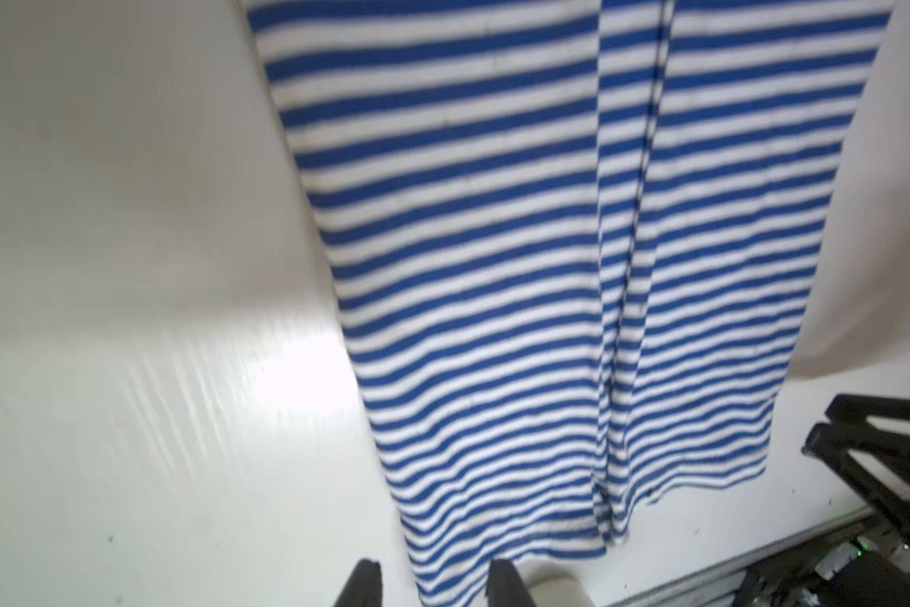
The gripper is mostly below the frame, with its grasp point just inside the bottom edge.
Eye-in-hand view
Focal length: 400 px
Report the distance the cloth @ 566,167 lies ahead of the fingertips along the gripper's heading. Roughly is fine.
About 3 in along the axis.
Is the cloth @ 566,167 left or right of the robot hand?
right
